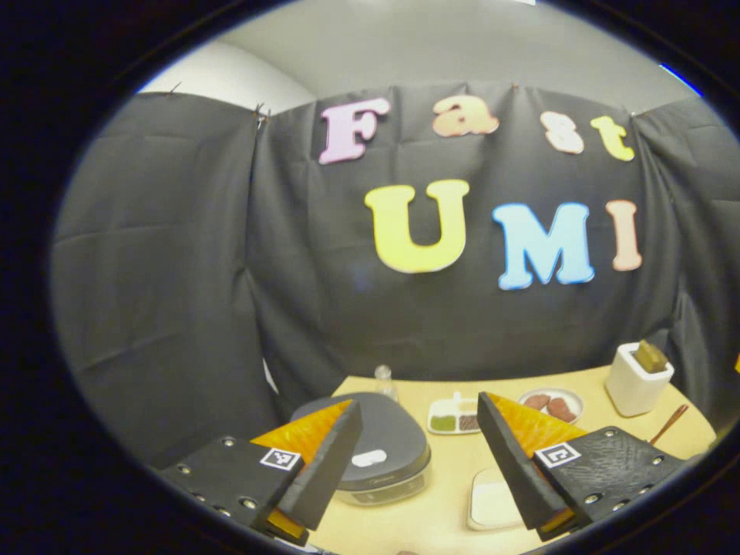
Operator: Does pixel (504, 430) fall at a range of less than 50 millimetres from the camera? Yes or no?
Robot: No.
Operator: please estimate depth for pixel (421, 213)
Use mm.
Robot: 813
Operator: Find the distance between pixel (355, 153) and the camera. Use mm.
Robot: 869
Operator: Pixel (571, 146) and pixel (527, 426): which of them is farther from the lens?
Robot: pixel (571, 146)
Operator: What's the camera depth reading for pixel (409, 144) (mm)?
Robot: 812
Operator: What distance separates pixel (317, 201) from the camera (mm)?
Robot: 913
